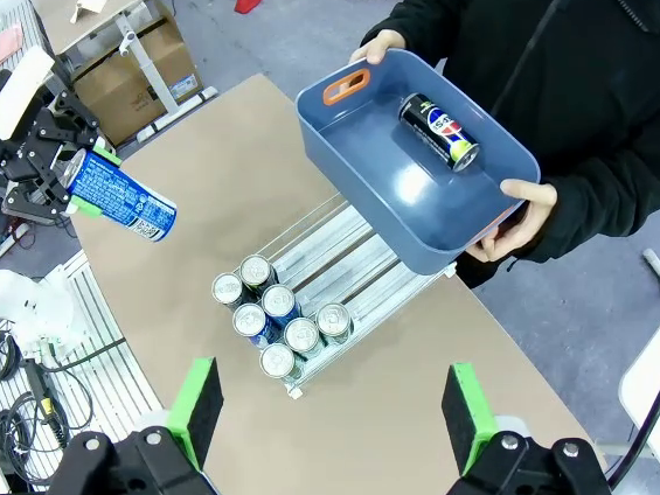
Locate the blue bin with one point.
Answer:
[361,162]

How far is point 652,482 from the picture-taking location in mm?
1254

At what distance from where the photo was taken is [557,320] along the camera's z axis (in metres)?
1.60

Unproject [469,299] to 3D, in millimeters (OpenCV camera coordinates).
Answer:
(261, 97, 757)

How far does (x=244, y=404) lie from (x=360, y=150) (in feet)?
1.59

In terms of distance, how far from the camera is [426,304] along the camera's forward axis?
0.76 meters

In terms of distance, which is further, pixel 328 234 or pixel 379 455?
pixel 328 234

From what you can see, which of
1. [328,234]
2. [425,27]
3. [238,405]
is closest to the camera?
[425,27]

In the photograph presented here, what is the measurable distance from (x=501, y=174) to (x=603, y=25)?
0.25 meters

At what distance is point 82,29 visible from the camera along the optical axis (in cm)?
128.0

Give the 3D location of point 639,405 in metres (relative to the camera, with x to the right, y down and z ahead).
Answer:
(0.639, 0.322, 0.652)

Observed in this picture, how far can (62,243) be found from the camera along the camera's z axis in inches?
72.99

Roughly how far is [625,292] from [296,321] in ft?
5.71

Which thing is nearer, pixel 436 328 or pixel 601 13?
pixel 601 13

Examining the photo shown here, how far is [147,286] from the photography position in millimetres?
810

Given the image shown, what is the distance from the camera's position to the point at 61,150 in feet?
1.19

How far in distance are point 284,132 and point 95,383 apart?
2.466 feet

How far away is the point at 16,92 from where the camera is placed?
0.23m
